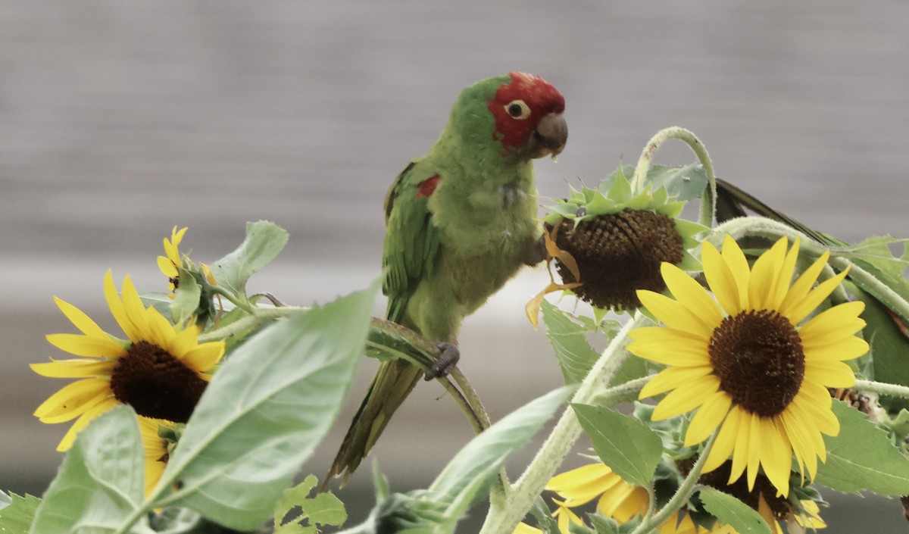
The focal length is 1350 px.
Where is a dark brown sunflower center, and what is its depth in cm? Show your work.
Location: (619, 255)
Endpoints: (558, 270), (681, 240)
Span in the image = sqrt((681 - 558)**2 + (270 - 240)**2) = 127 px
Actual span ~ 7.8 cm
Depth = focal length * actual span / span in the image = 1350 * 7.8 / 127 = 82.9 cm
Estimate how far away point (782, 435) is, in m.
0.767
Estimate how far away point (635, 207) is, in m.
0.837
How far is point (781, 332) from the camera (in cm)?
76.0
